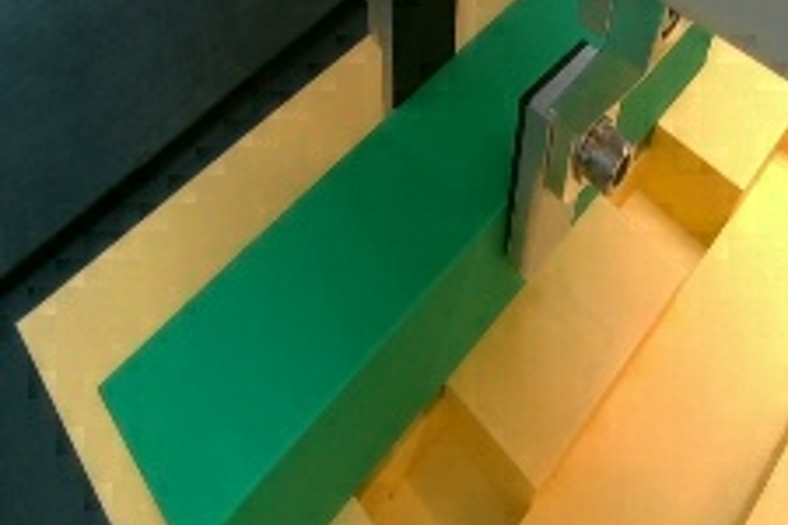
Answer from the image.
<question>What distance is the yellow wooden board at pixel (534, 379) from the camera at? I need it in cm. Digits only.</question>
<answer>15.0</answer>
